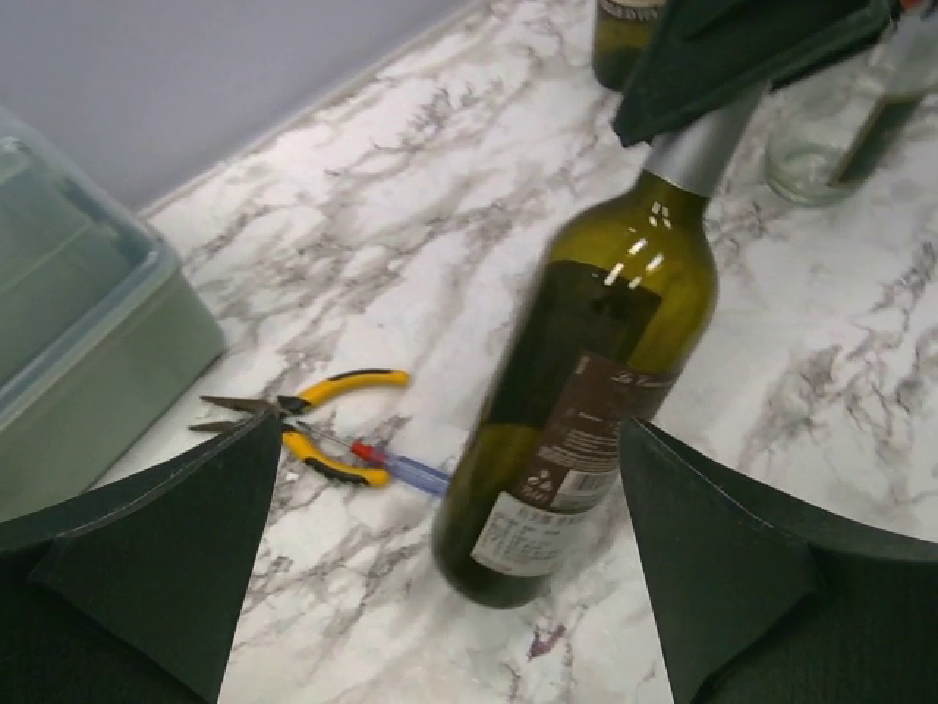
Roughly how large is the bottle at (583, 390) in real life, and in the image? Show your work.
Actual span ≈ 22.7 cm
Edge pixels: (492, 606), (699, 119)
Span in the image = √((699 − 492)² + (606 − 119)²) = 529 px
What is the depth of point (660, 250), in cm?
20.9
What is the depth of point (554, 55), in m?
0.58
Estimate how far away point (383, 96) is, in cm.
57.9
